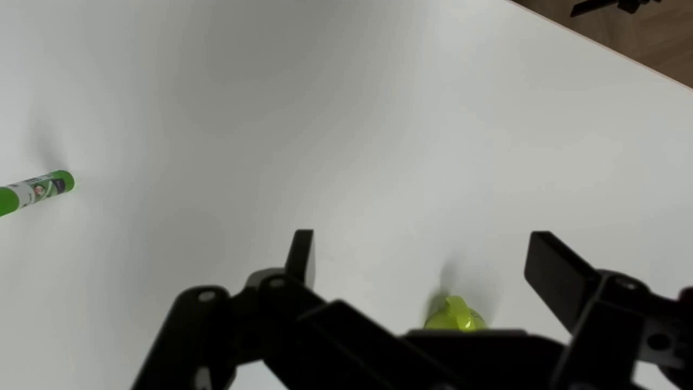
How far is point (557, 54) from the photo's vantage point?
17.06 inches

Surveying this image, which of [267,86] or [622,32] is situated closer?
[267,86]

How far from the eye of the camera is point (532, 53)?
17.02 inches

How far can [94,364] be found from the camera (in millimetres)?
521

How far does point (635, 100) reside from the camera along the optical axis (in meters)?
0.448

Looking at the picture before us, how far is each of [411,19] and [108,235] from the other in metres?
0.429

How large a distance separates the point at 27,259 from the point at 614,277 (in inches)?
23.44

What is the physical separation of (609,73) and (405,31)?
232mm

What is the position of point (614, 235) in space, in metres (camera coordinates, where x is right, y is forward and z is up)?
(0.326, 0.490, -0.047)

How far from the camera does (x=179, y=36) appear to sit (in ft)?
1.375

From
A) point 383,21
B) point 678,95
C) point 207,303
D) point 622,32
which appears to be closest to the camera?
point 207,303

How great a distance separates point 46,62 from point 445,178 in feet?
1.490

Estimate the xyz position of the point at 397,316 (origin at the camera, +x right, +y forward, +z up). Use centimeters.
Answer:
(6.2, 51.0, -15.3)

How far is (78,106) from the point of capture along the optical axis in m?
0.436

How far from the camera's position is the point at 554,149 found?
0.460m

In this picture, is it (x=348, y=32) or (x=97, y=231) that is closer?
(x=348, y=32)

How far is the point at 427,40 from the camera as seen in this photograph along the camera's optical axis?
0.426 metres
